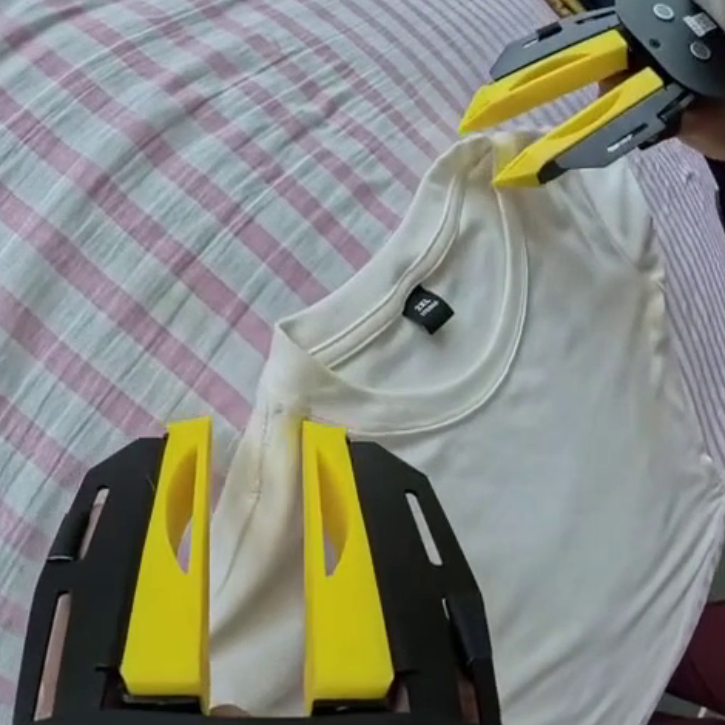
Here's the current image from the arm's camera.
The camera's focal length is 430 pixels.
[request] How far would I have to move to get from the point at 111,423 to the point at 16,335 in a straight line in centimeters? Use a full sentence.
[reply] Between the point at 111,423 and the point at 16,335, the distance is 6.4 cm.
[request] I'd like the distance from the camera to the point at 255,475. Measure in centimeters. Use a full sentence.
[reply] Looking through the camera, the point at 255,475 is about 20.6 cm away.
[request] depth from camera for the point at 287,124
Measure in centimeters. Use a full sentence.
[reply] Along the camera's viewing axis, the point at 287,124 is 25.5 cm out.
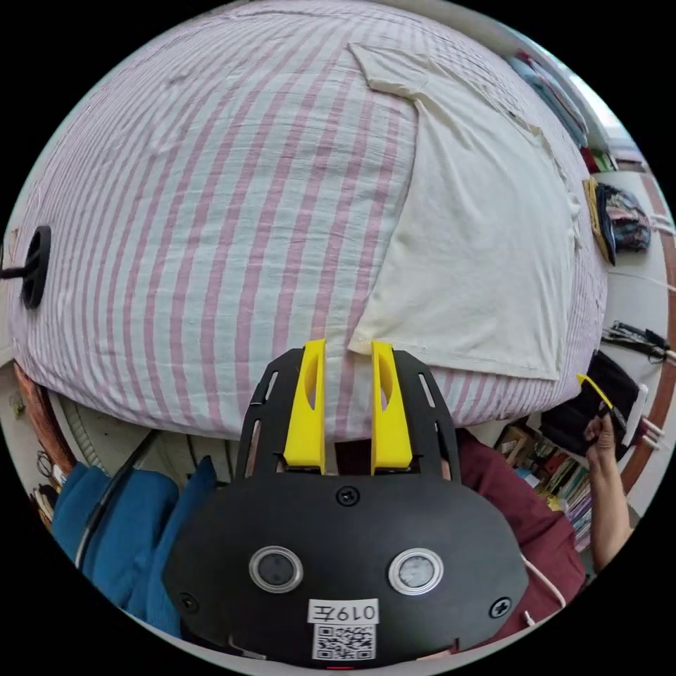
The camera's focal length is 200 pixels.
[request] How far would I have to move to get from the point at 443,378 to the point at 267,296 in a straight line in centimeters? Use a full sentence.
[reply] Between the point at 443,378 and the point at 267,296, the distance is 25.3 cm.
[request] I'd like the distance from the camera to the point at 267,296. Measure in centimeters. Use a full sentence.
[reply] Looking through the camera, the point at 267,296 is about 19.5 cm away.
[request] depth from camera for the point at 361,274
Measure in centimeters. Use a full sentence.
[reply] Along the camera's viewing axis, the point at 361,274 is 21.3 cm out.
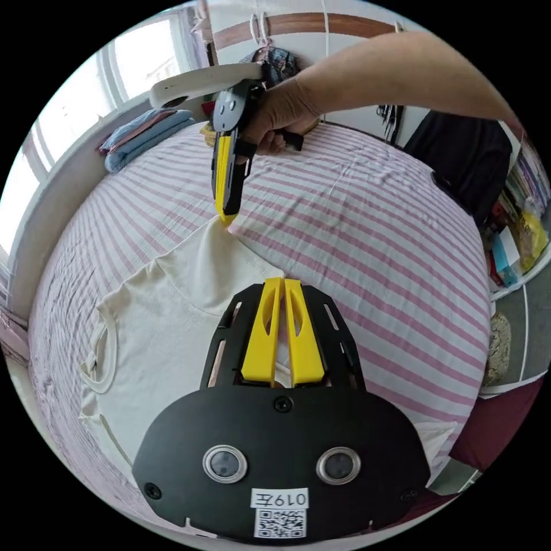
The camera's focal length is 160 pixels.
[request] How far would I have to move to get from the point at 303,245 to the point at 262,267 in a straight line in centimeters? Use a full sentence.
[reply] Between the point at 303,245 and the point at 262,267, the distance is 7.9 cm.
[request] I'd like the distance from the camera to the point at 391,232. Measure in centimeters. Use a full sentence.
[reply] Looking through the camera, the point at 391,232 is about 26.8 cm away.
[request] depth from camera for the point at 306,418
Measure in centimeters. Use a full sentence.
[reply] Along the camera's viewing axis, the point at 306,418 is 4.2 cm out.
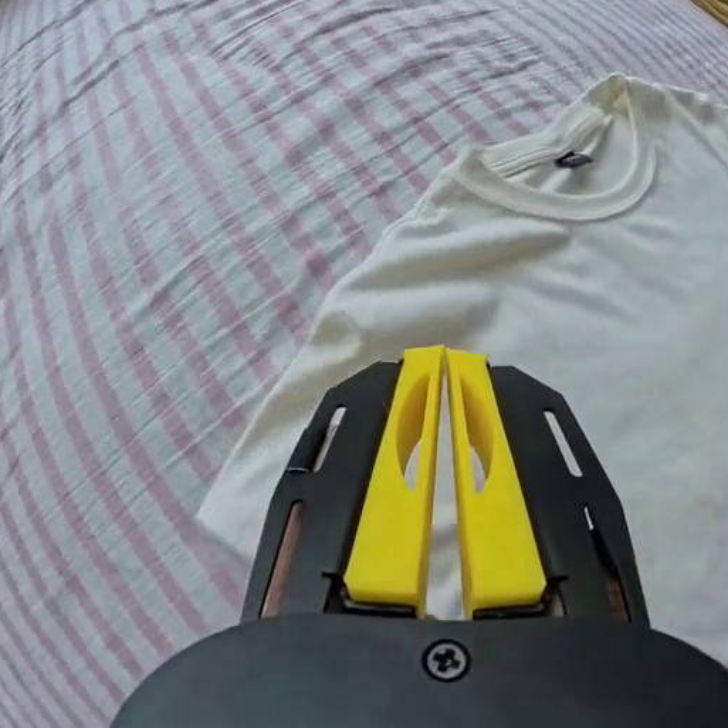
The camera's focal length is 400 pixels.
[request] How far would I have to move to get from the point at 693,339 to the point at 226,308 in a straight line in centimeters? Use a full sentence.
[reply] Between the point at 693,339 and the point at 226,308, the distance is 39.0 cm.
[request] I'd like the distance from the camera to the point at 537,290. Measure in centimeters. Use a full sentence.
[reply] Looking through the camera, the point at 537,290 is about 28.9 cm away.
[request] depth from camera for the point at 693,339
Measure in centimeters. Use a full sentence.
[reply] Along the camera's viewing axis, the point at 693,339 is 26.9 cm out.
